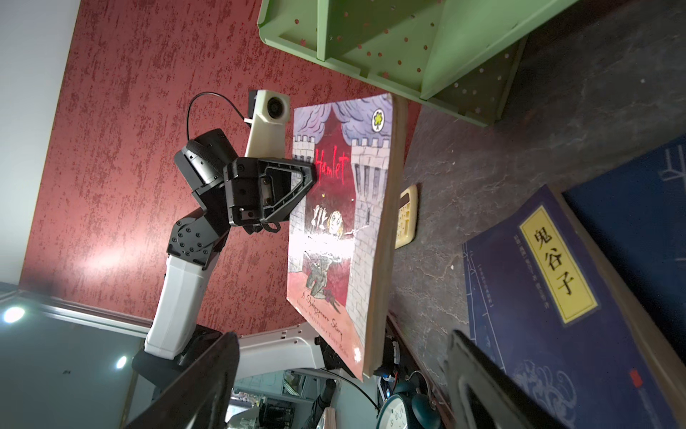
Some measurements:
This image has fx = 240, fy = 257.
fingertip offset to the blue book at pixel (618, 219): 21cm right, then 0cm up, then 10cm forward
left or right from the fingertips to the yellow title label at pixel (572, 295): Right
depth at the yellow title label: 18cm
